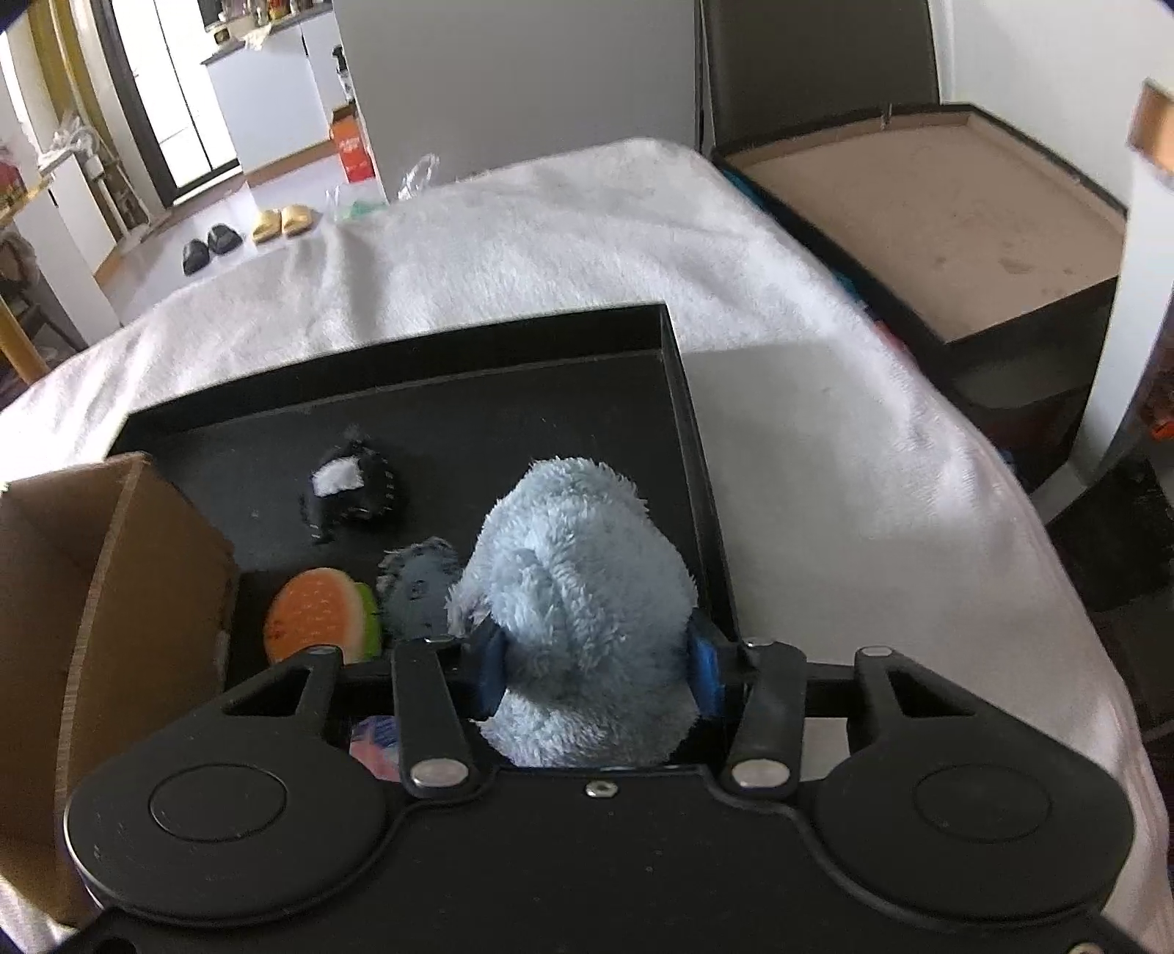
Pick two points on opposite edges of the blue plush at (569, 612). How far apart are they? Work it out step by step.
Real span ≈ 6.0 cm
Opposite edges: (447, 613), (693, 611)
Span in the image = √((693 − 447)² + (613 − 611)²) = 246 px
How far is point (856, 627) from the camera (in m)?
0.202
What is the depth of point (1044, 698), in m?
0.167
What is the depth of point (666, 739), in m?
0.114
